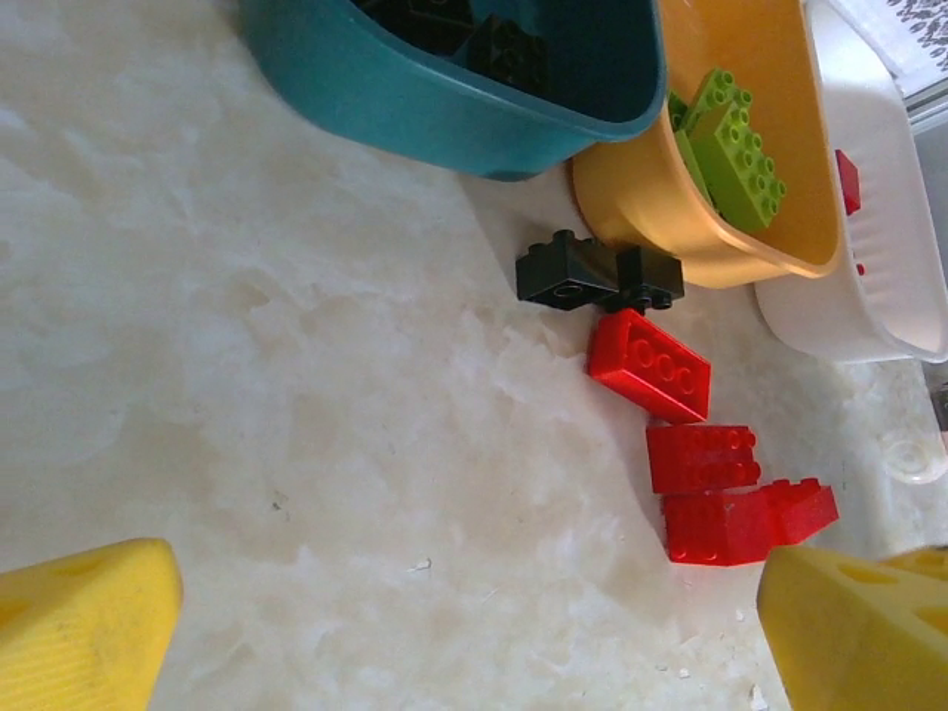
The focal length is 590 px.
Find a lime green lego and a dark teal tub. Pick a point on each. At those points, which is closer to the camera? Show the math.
Lime green lego: pixel (745, 188), depth: about 30.5 cm
Dark teal tub: pixel (360, 82), depth: about 17.9 cm
Comparison: 17.9 < 30.5
Closer to the camera: dark teal tub
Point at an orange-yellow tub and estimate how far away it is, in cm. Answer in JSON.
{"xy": [637, 193], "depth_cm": 25.7}
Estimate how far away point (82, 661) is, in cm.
7.1
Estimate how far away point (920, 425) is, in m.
0.514
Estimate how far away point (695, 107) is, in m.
0.327
